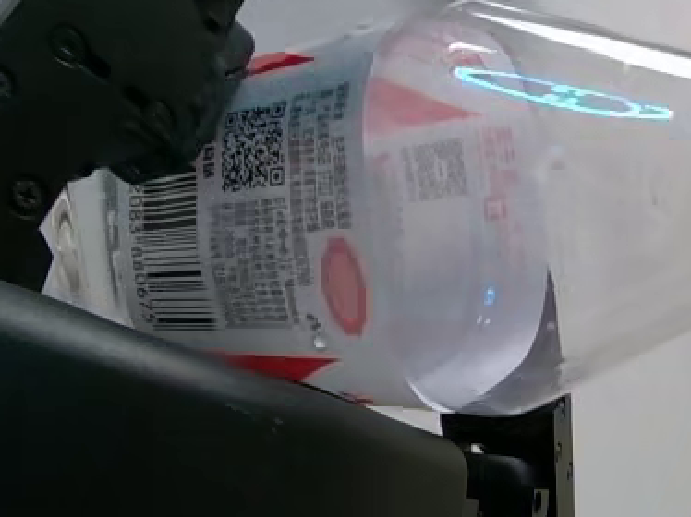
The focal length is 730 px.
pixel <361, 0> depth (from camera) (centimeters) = 26.9
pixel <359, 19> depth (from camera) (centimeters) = 26.8
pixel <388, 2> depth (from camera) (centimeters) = 27.9
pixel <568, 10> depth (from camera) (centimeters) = 37.1
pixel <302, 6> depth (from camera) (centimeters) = 25.0
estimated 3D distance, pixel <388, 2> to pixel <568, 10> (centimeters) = 14.0
